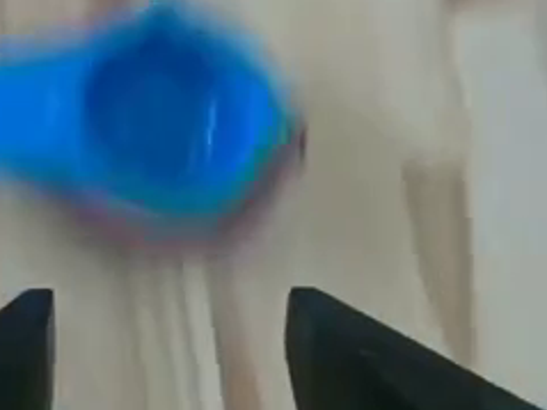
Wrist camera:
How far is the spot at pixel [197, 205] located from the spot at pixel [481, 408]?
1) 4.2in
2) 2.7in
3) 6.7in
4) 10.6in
3) 6.7in
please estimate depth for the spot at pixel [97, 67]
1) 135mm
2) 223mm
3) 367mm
2) 223mm
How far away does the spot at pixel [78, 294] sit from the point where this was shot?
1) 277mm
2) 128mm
1) 277mm
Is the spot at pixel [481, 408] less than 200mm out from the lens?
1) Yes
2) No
1) Yes
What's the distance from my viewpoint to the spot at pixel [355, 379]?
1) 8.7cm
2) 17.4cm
1) 8.7cm
